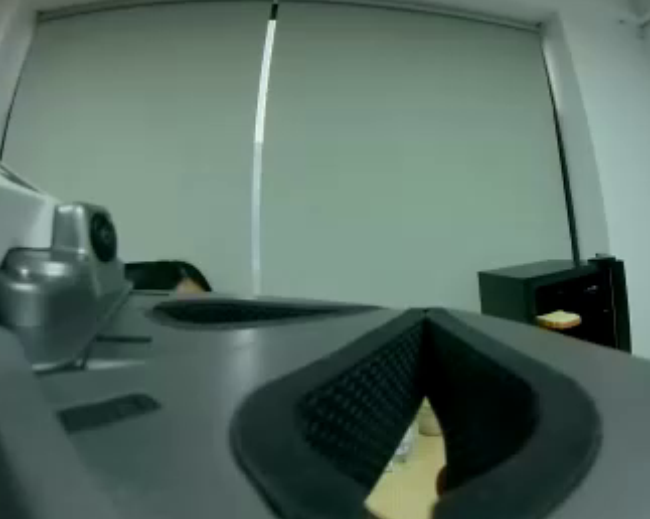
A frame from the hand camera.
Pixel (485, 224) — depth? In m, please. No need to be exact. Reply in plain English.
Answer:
Pixel (485, 224) is at a depth of 1.4 meters.
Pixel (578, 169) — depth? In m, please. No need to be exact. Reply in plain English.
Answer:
Pixel (578, 169) is at a depth of 1.3 meters.
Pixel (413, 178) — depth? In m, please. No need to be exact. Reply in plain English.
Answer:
Pixel (413, 178) is at a depth of 1.4 meters.
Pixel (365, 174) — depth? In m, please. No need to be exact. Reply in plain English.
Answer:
Pixel (365, 174) is at a depth of 1.4 meters.
